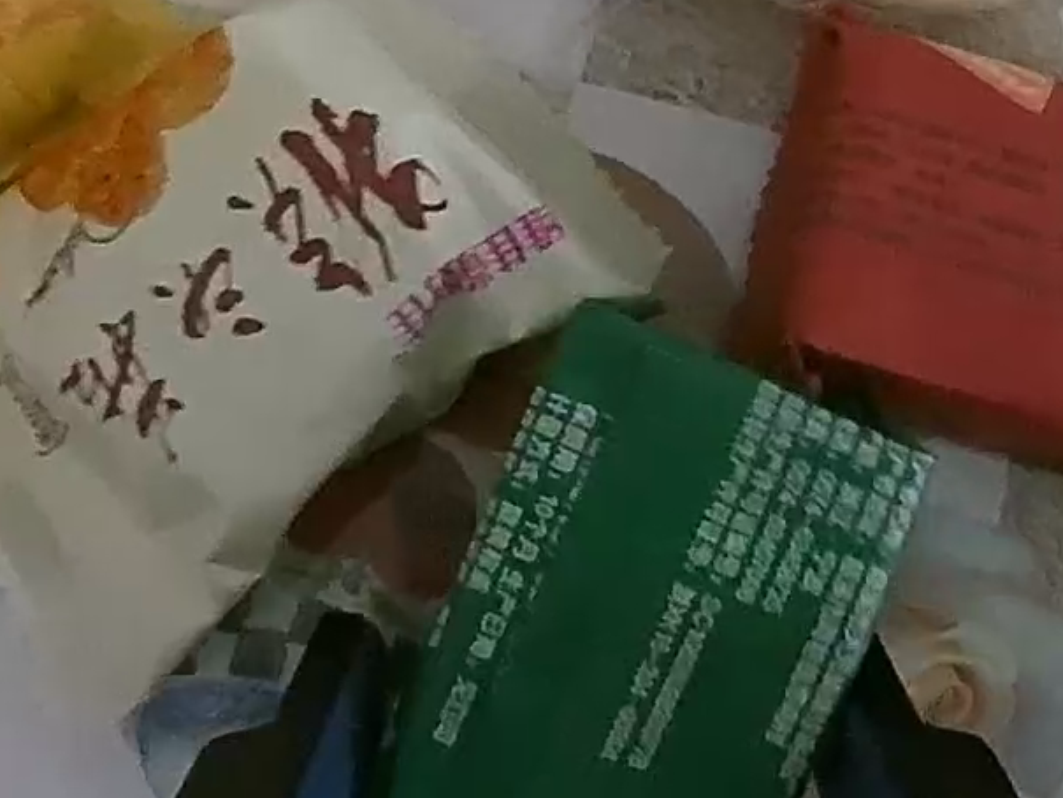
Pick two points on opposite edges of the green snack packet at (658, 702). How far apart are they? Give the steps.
Physical span: about 4.0 cm
Edges: (435, 629), (812, 753)
Apparent span = sqrt((812 - 435)^2 + (753 - 629)^2) = 397 px
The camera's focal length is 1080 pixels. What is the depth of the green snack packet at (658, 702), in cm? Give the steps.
Distance = focal length * physical span / apparent span = 1080 * 4.0 / 397 = 10.9 cm
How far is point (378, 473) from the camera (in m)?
0.132
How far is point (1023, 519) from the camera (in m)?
0.132
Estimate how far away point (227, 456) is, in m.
0.115
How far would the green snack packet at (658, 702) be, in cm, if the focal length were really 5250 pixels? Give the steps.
Distance = focal length * physical span / apparent span = 5250 * 4.0 / 397 = 52.9 cm
